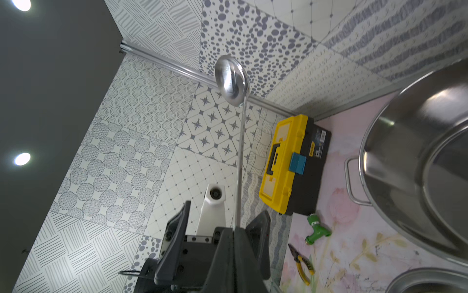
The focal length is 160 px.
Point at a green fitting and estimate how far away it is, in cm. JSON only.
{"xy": [320, 231], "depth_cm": 55.4}
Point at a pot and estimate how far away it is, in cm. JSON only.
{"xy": [413, 153], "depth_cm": 35.8}
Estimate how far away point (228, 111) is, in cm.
80.7
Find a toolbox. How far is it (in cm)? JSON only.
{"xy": [290, 187], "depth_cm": 59.5}
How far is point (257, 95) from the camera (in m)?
0.816
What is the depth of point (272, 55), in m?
0.553
